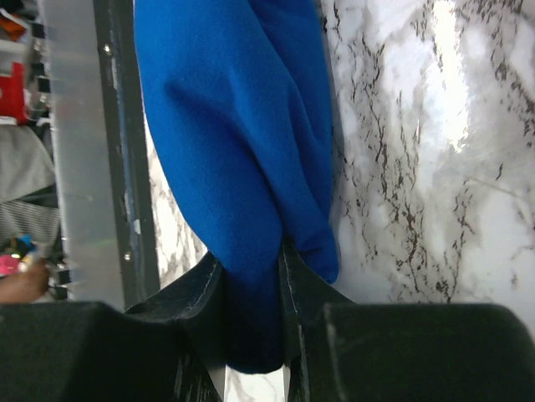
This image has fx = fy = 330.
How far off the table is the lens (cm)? 12.0 centimeters
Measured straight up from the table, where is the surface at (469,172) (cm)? 0.0 centimeters
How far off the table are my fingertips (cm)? 3.0 centimeters
